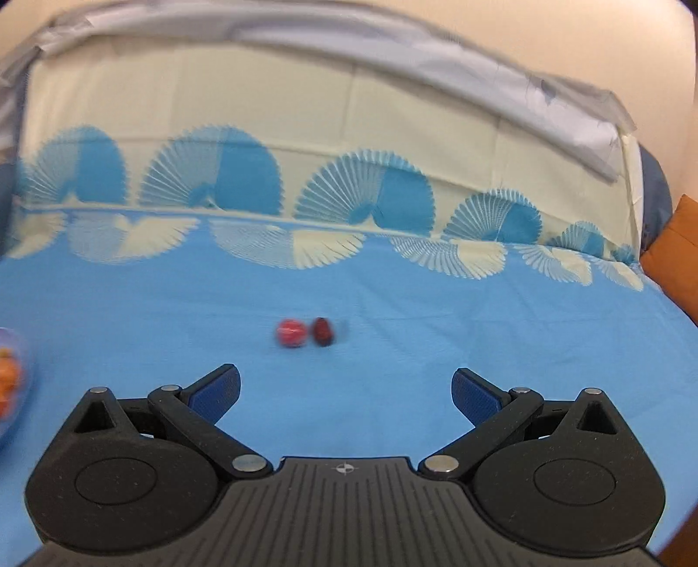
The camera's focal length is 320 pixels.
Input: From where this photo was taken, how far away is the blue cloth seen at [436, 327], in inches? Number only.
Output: 16.0
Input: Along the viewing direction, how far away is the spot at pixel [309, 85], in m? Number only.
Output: 0.489
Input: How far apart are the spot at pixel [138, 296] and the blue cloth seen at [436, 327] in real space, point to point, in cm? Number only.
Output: 39.3
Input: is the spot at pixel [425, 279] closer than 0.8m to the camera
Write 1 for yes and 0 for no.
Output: 1
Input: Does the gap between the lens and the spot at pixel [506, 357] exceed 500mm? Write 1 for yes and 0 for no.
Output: 0
